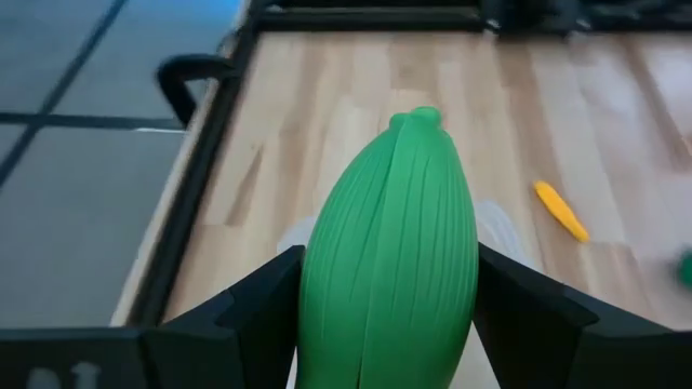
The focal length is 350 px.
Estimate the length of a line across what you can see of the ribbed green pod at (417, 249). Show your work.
Physical size ≈ 4.2 cm
Edge pixels: (307, 245), (478, 252)
Size in pixels = √((478 - 307)² + (252 - 245)²) = 171 px
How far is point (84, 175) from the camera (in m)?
1.481
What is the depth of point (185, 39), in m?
1.924
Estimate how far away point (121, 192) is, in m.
1.423
